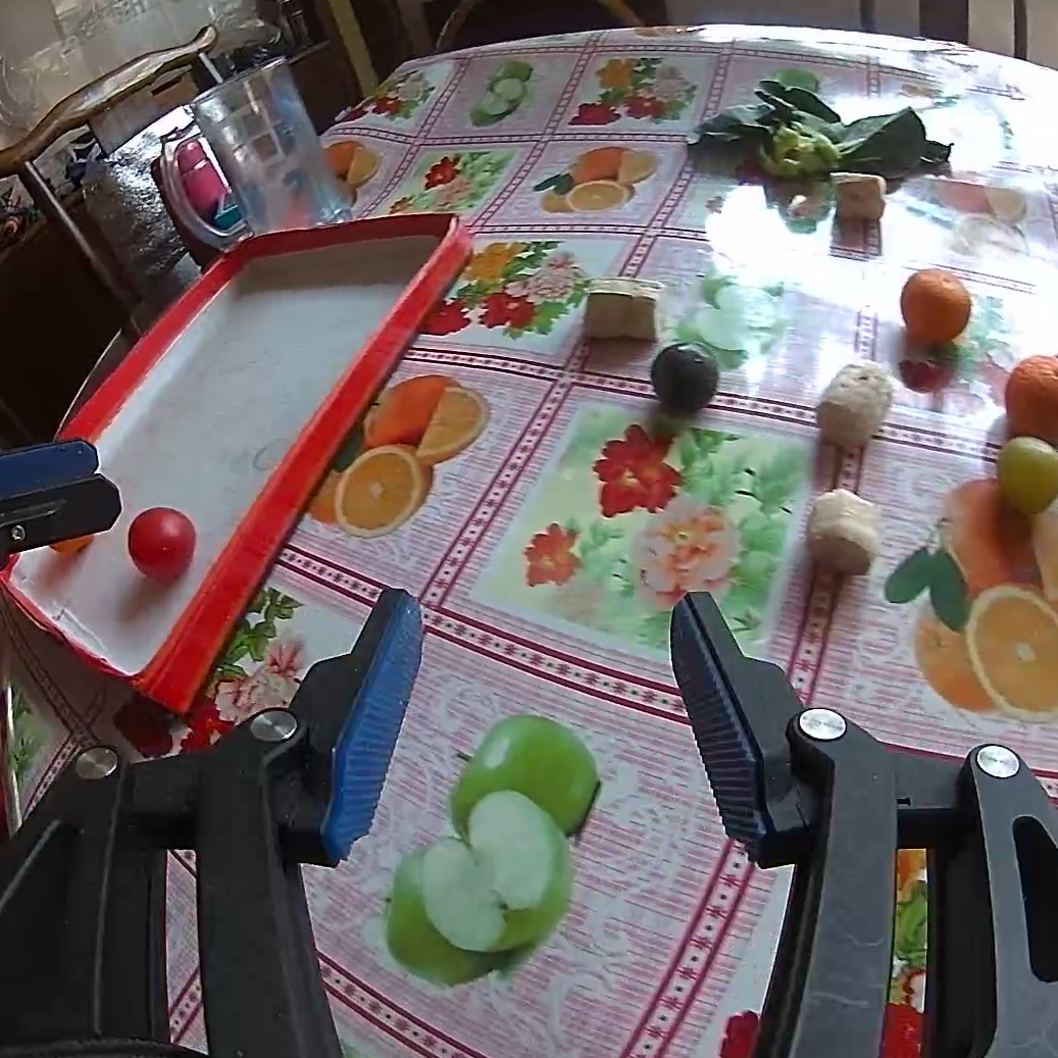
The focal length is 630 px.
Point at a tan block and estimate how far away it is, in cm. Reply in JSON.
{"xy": [620, 308], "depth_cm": 27.2}
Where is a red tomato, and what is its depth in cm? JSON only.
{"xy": [161, 543], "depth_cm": 23.1}
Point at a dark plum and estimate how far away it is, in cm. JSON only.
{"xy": [685, 376], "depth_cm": 23.6}
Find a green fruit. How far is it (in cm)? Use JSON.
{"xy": [1031, 473], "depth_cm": 16.4}
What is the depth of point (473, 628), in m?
0.202
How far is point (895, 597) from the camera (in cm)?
17.2
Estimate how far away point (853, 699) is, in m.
0.155
